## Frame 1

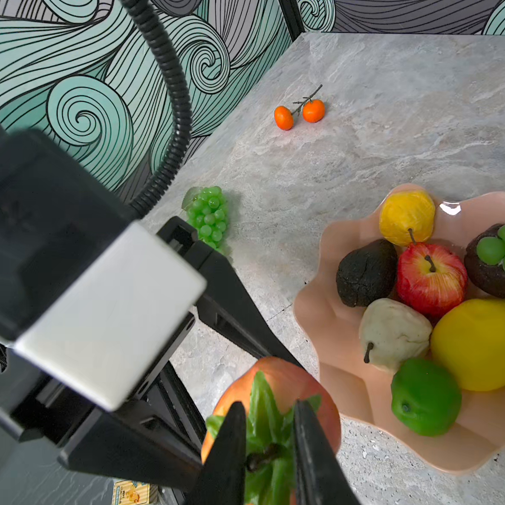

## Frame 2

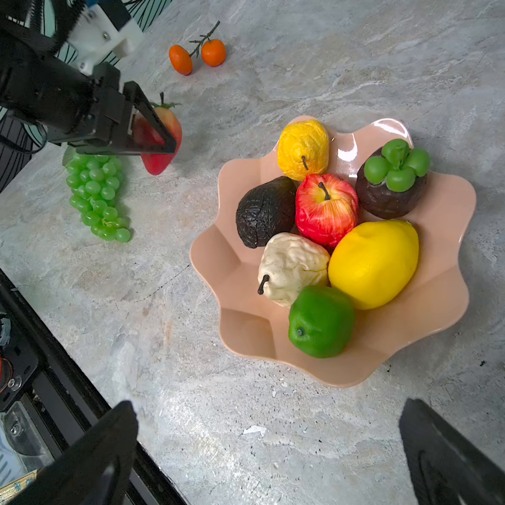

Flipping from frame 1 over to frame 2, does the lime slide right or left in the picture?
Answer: left
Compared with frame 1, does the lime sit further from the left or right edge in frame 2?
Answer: right
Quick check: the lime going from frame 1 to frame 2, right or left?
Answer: left
